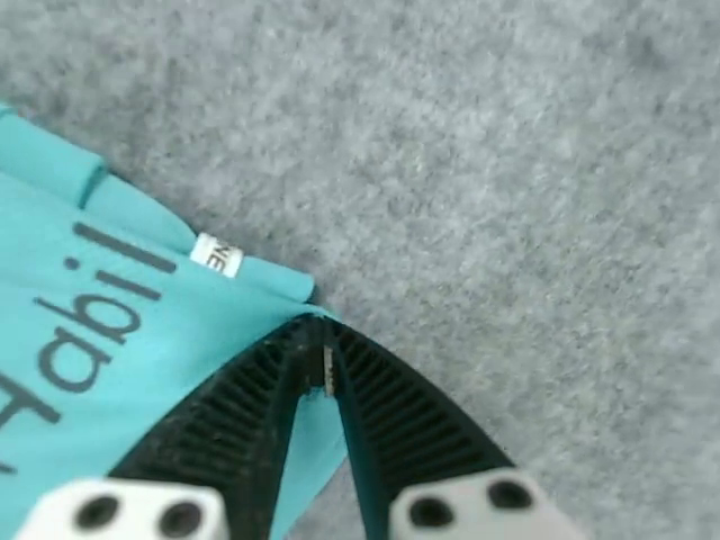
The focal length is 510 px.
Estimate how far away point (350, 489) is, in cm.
14.1
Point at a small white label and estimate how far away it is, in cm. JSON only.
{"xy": [216, 254], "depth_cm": 12.1}
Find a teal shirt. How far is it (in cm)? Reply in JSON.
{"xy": [102, 339], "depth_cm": 11.9}
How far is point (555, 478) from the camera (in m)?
0.152
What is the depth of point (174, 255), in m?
0.118
